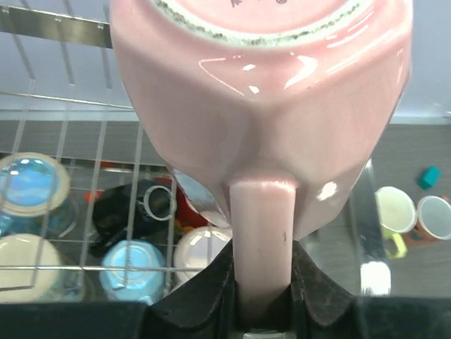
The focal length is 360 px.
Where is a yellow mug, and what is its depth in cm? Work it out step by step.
Pixel: (394, 202)
Edge pixels: (393, 187), (404, 255)
Apparent size = √((404 − 393)² + (255 − 187)²) = 69 px
Physical size ≈ 11.9 cm
Depth = focal length × physical size / apparent size = 360 × 11.9 / 69 = 62.1 cm
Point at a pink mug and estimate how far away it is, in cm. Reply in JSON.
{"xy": [265, 80], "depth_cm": 7.8}
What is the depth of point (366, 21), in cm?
8.2
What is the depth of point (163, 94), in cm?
8.2
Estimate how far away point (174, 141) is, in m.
0.091
